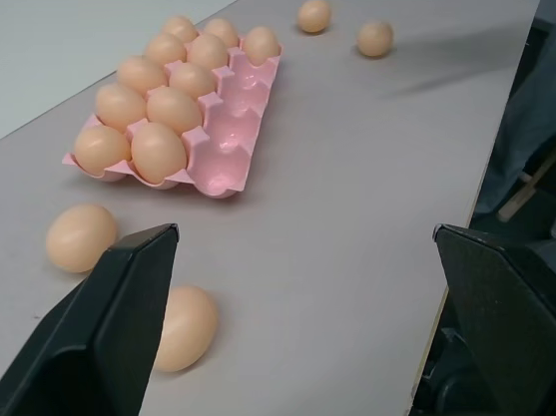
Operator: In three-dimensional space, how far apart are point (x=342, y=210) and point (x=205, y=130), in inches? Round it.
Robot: Best guess: 5 in.
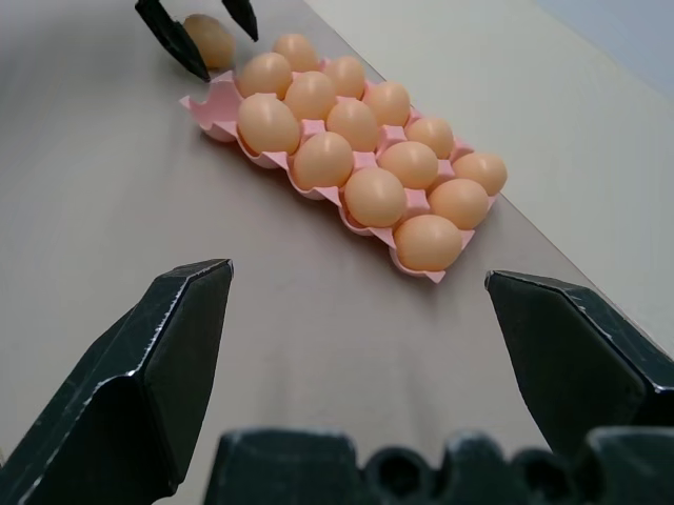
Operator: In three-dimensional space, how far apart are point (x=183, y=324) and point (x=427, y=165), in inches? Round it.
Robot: Best guess: 10 in.
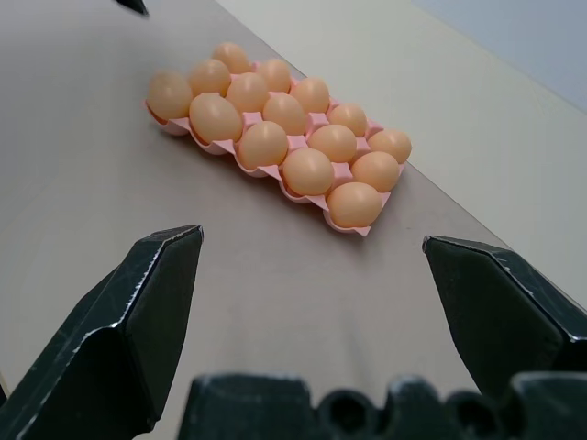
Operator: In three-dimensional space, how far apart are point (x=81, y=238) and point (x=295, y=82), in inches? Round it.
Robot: Best guess: 10 in.
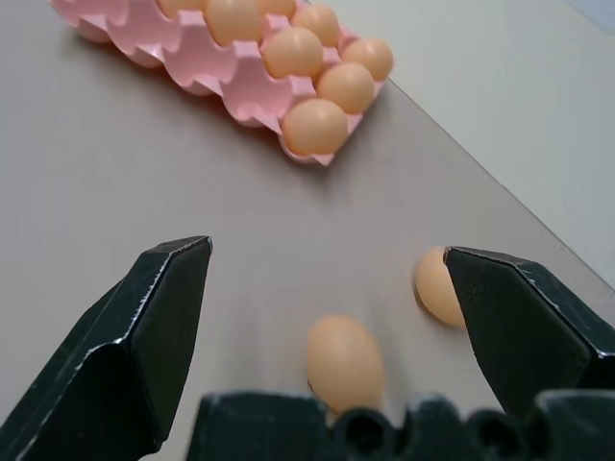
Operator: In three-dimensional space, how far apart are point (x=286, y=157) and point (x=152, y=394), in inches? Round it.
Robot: Best guess: 9 in.
